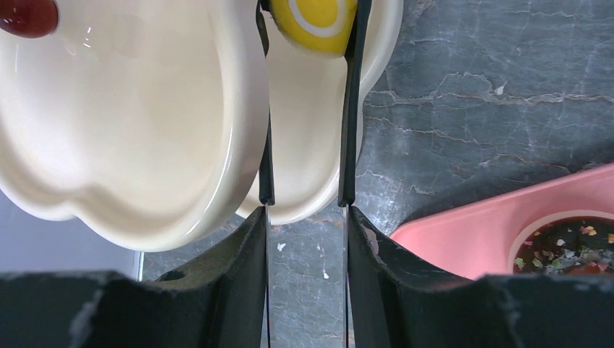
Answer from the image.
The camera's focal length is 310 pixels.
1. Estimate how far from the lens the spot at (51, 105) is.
approx. 172 millimetres
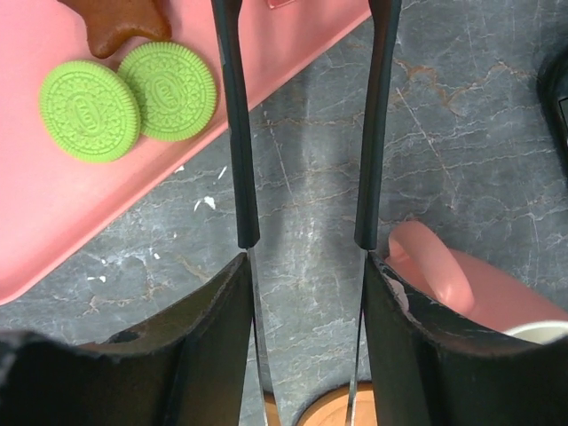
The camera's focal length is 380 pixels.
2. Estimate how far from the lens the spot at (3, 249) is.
approx. 202 millimetres
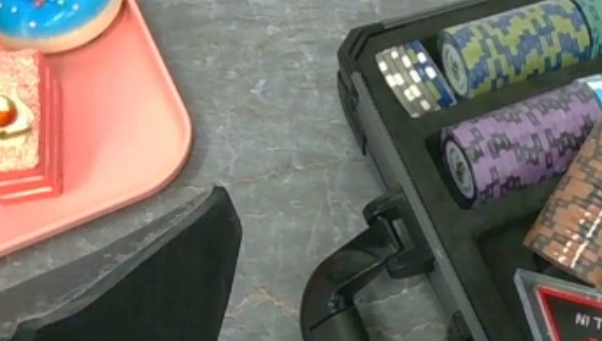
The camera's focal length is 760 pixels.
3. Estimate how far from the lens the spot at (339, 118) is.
approx. 409 millimetres
